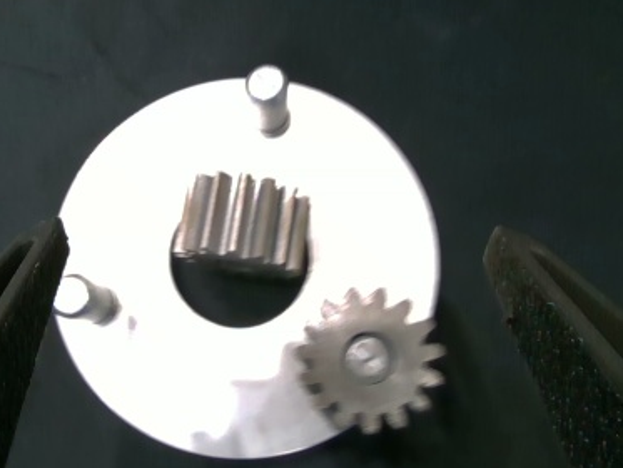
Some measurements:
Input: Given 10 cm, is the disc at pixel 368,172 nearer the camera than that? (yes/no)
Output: No
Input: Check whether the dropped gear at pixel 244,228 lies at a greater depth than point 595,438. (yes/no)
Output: Yes
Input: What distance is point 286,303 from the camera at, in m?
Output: About 0.192 m
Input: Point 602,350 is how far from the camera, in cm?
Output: About 9.2 cm
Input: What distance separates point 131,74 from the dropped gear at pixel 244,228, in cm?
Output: About 9.5 cm
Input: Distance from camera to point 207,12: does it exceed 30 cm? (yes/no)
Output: No
